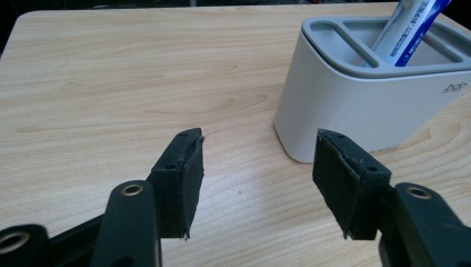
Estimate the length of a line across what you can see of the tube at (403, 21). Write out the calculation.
Actual size: about 3.1 cm
Edge pixels: (392, 13), (423, 35)
Apparent size = sqrt((423 - 392)^2 + (35 - 13)^2) = 38 px
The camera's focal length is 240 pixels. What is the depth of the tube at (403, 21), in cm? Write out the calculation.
Depth = focal length * actual size / apparent size = 240 * 3.1 / 38 = 19.6 cm
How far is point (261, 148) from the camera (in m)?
0.248
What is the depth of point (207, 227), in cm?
19.3
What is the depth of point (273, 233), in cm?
19.7
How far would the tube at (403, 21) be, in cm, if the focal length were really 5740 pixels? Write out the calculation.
Depth = focal length * actual size / apparent size = 5740 * 3.1 / 38 = 468.3 cm
